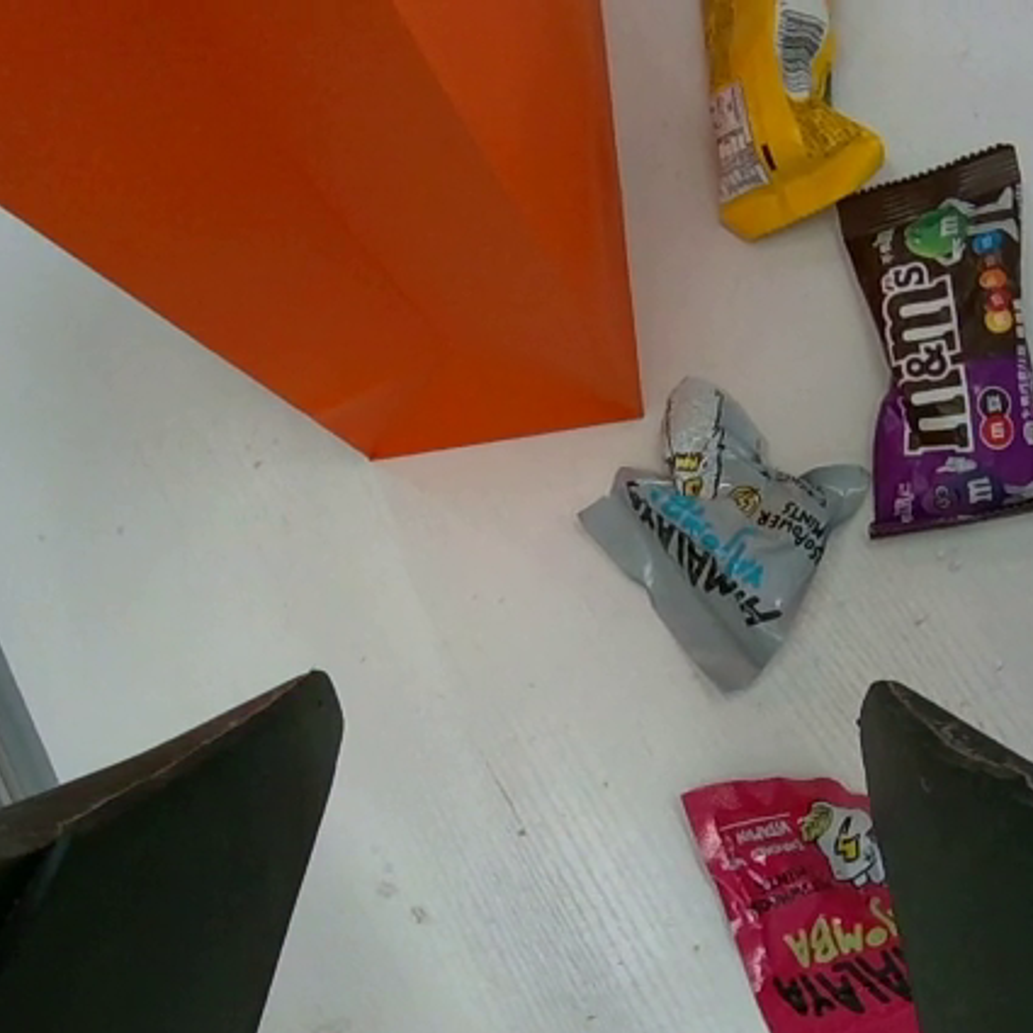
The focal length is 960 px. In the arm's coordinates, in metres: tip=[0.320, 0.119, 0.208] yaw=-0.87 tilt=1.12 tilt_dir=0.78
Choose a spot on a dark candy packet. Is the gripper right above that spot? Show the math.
Dark candy packet: at (932, 241)
Where the gripper would land: (704, 764)
Gap right in the picture ≈ 0.083 m
Gap up in the picture ≈ 0.179 m
Picture right, in the arm's axes = (cos(yaw), sin(yaw)) = (cos(-0.87), sin(-0.87)) = (0.645, -0.764)
Picture up, in the arm's axes = (-sin(yaw), cos(yaw)) = (0.764, 0.645)
Move = gap right * picture right + gap up * picture up = 0.083 * (0.645, -0.764) + 0.179 * (0.764, 0.645) = (0.190, 0.052) m
Goal = tip + move = (0.320, 0.119) + (0.190, 0.052) = (0.510, 0.171) m
Distance to move = sqrt(0.190^2 + 0.052^2) = 0.197 m
Lined up (within 0.02 m)? 0.197 >= 0.02, so no
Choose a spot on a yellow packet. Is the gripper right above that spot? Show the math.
Yellow packet: at (791, 156)
Where the gripper would land: (704, 764)
Gap right in the picture ≈ 0.035 m
Gap up in the picture ≈ 0.212 m
Picture right, in the arm's axes = (cos(yaw), sin(yaw)) = (cos(-0.87), sin(-0.87)) = (0.645, -0.764)
Picture up, in the arm's axes = (-sin(yaw), cos(yaw)) = (0.764, 0.645)
Move = gap right * picture right + gap up * picture up = 0.035 * (0.645, -0.764) + 0.212 * (0.764, 0.645) = (0.185, 0.110) m
Goal = tip + move = (0.320, 0.119) + (0.185, 0.110) = (0.505, 0.229) m
Distance to move = sqrt(0.185^2 + 0.110^2) = 0.215 m
Lined up (within 0.02 m)? 0.215 >= 0.02, so no
